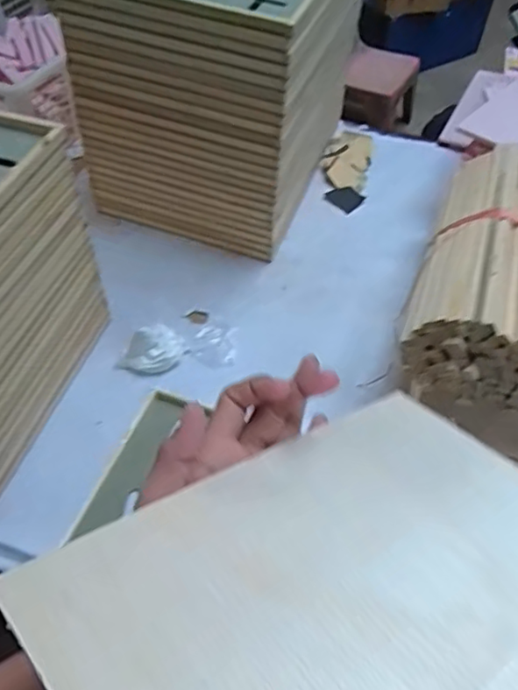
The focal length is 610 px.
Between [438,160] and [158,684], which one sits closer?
[158,684]

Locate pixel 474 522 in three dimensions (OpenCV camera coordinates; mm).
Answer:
(119, 98, 342)

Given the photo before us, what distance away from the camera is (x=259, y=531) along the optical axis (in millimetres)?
304

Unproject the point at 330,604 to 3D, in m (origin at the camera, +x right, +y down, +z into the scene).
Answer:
(0.032, 0.117, 0.281)

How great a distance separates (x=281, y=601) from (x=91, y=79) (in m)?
0.747

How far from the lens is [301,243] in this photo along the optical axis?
0.984m

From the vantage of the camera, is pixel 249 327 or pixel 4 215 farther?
pixel 249 327

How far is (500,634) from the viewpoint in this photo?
11.25 inches

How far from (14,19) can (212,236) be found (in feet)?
2.429

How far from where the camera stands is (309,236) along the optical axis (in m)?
0.995

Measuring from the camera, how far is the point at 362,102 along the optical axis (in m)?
2.628

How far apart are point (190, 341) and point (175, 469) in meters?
0.531

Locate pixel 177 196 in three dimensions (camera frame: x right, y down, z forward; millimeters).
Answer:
(-123, -225, 913)

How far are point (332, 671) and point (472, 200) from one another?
1.788 ft

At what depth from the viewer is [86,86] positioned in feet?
2.677

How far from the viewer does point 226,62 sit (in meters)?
0.705

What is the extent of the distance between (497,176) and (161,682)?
0.613 m

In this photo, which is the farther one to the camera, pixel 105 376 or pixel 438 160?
pixel 438 160

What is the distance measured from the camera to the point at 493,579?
0.312m

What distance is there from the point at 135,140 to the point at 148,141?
0.021m

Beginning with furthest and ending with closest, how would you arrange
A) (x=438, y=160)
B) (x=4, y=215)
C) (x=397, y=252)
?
1. (x=438, y=160)
2. (x=397, y=252)
3. (x=4, y=215)

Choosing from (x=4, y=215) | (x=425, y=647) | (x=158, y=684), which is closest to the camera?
(x=158, y=684)

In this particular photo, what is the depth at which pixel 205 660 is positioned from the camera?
0.244 metres
